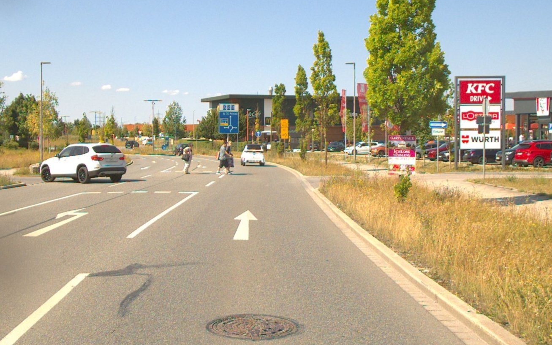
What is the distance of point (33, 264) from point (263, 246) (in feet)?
11.2

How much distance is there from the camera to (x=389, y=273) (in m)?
8.19

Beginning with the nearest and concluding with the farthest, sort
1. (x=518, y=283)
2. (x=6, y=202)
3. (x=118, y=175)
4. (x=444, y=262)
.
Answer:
(x=518, y=283)
(x=444, y=262)
(x=6, y=202)
(x=118, y=175)

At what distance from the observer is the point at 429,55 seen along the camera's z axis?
14.9 metres

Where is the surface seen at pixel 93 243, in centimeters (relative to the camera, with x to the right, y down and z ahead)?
(-280, 103, 1036)

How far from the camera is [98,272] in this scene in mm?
8106

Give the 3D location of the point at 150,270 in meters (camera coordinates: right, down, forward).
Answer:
(-1.52, 1.12, 8.22)

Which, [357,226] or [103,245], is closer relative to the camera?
[103,245]

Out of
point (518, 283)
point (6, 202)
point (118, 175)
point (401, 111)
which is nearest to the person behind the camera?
point (518, 283)

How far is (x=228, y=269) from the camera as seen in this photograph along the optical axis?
27.3 ft

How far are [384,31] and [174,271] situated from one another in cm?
874

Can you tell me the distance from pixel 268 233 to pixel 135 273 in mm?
4116

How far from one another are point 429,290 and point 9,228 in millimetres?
8069

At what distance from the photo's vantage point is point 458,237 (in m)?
9.65

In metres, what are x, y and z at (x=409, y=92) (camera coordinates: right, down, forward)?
(2.90, -1.67, 14.92)

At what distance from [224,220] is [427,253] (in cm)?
560

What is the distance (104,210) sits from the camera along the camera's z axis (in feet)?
49.9

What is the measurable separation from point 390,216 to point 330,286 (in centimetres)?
401

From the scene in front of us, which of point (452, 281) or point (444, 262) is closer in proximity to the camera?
point (452, 281)

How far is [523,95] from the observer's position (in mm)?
79852

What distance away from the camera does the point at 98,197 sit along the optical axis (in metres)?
19.2

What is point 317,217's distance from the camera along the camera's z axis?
571 inches

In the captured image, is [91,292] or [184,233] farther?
[184,233]
